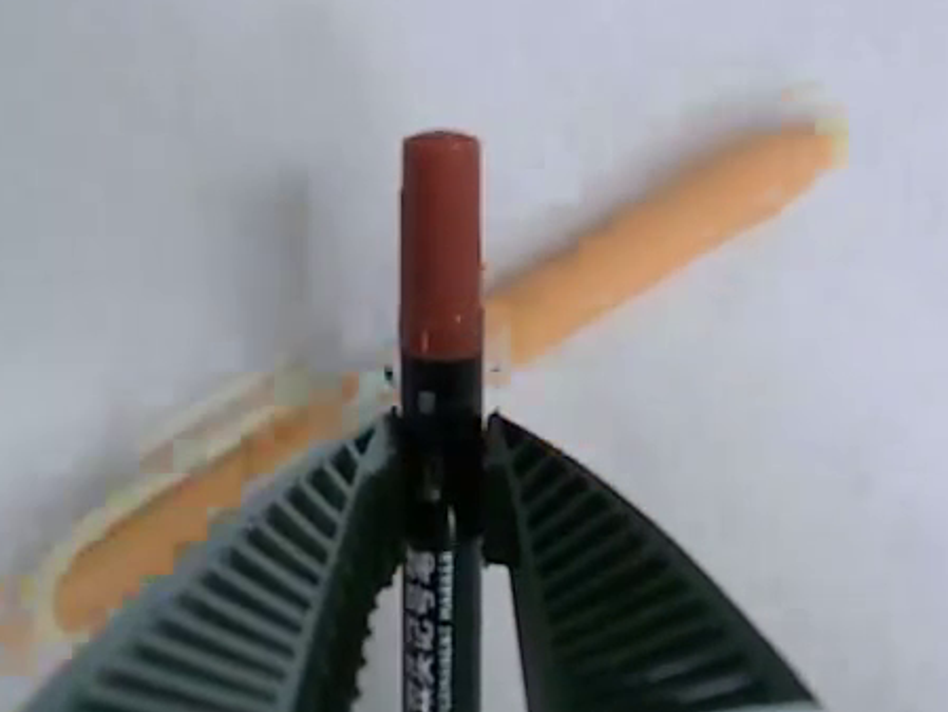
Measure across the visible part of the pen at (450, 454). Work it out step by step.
Real span ≈ 1.0 cm
Opposite edges: (400, 454), (482, 454)
Span in pixels = 482 − 400 = 82 px
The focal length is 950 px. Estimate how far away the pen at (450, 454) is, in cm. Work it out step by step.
Distance = focal length × real span ÷ span in pixels = 950 × 1.0 ÷ 82 = 11.6 cm
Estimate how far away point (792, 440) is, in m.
0.16
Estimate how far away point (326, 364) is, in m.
0.15
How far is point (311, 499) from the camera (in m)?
0.11
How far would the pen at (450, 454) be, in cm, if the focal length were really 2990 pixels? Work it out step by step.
Distance = focal length × real span ÷ span in pixels = 2990 × 1.0 ÷ 82 = 36.5 cm
